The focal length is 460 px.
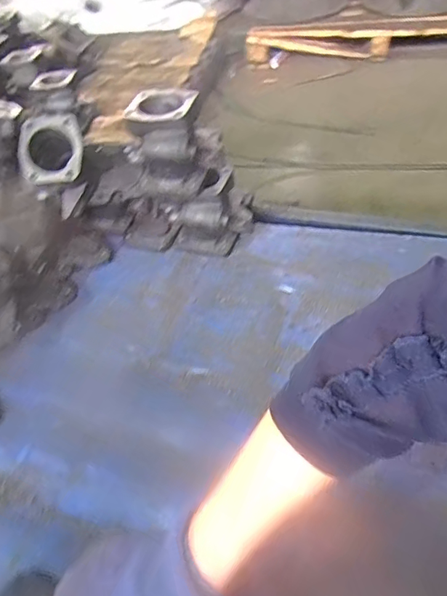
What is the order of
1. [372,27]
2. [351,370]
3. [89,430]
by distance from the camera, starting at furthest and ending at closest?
[372,27] > [89,430] > [351,370]

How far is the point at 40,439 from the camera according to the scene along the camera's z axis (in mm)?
636

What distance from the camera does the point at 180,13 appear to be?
1792 millimetres

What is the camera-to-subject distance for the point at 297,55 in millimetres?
1580

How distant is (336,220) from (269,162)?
43.8 cm

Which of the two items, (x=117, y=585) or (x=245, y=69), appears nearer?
(x=117, y=585)

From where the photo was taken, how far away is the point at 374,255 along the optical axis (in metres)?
0.799

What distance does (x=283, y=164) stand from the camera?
124.8 centimetres

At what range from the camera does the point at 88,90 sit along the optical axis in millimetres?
1386

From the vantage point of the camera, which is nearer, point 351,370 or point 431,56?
point 351,370

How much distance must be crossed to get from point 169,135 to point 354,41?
3.846 feet

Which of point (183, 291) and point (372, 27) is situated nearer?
point (183, 291)

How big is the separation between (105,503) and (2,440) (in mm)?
183

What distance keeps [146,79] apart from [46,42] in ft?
1.054

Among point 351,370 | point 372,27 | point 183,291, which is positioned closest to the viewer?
point 351,370

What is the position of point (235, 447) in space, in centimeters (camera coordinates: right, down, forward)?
(1.5, 18.7, 58.0)

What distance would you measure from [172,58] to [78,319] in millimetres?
1119

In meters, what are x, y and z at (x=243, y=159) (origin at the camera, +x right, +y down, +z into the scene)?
(0.054, -0.377, 1.260)

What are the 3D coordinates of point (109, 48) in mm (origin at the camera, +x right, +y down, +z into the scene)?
(-389, -852, 1589)

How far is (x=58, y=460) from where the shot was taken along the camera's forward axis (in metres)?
0.615

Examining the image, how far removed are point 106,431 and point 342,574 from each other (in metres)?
0.340

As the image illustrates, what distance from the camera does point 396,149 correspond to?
1.203 m

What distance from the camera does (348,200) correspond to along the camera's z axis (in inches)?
46.49
